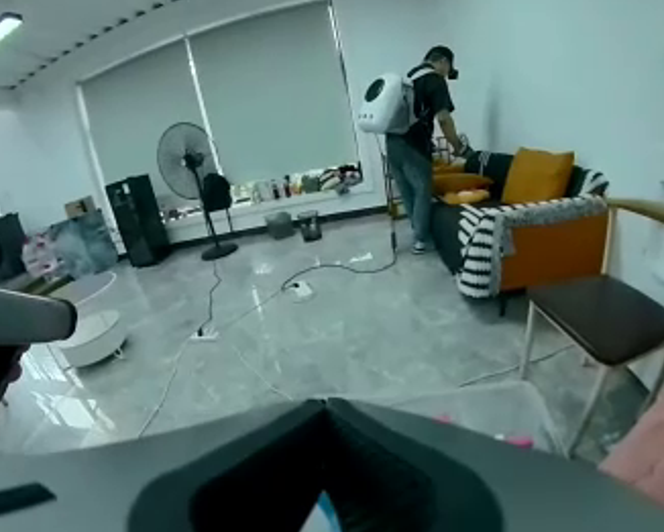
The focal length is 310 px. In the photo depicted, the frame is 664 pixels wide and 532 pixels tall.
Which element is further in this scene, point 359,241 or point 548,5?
point 359,241

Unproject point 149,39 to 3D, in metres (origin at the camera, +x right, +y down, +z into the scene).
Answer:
(-2.118, -2.610, 2.736)

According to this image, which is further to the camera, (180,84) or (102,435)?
(180,84)

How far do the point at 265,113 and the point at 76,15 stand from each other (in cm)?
237.0

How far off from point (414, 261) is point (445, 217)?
16.24 inches

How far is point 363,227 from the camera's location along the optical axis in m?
3.143

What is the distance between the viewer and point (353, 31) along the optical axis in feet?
9.104

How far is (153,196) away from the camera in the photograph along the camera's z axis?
334.4 cm

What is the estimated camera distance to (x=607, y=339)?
24.31 inches

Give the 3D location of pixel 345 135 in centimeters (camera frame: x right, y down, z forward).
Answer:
(15.7, -149.6, 335.8)

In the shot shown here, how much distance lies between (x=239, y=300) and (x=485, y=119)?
2.403 metres

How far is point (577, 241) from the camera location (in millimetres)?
1233

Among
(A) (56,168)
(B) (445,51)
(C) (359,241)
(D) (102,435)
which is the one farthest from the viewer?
(A) (56,168)

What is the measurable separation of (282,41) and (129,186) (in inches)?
91.74

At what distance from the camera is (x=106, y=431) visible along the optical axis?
111.4 centimetres

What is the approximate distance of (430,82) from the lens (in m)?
1.715

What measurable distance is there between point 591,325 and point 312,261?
2066 millimetres

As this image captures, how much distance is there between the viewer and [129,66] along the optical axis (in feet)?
9.519

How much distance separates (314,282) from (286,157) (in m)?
1.912

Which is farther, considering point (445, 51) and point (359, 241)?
point (359, 241)

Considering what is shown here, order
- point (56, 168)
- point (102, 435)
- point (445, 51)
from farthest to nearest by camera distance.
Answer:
point (56, 168) > point (445, 51) > point (102, 435)

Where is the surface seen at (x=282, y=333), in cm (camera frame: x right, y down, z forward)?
(-27.4, 37.3, 167.3)

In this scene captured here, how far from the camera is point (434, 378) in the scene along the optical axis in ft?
3.854
